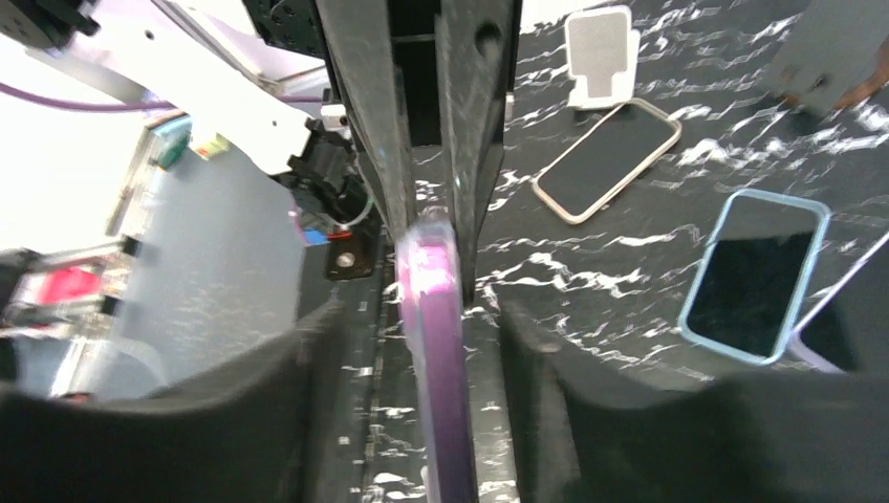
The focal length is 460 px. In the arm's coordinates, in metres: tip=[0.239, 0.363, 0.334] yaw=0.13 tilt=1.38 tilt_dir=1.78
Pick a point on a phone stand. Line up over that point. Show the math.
Phone stand: pixel (600, 34)
Spot straight below the gripper: (567, 428)
Gap right in the picture ≈ 0.100 m
Gap up in the picture ≈ 0.368 m
Picture right, in the arm's axes = (cos(yaw), sin(yaw)) = (cos(0.13), sin(0.13)) = (0.992, 0.130)
Picture up, in the arm's axes = (-sin(yaw), cos(yaw)) = (-0.130, 0.992)
Move = gap right · picture right + gap up · picture up = 0.100 · (0.992, 0.130) + 0.368 · (-0.130, 0.992) = (0.051, 0.378) m
New position = tip + move = (0.239, 0.363) + (0.051, 0.378) = (0.290, 0.741) m
Length of the move = √(0.051² + 0.378²) = 0.381 m
Lined up already (within 0.02 m)? 0.381 ≥ 0.02, so no
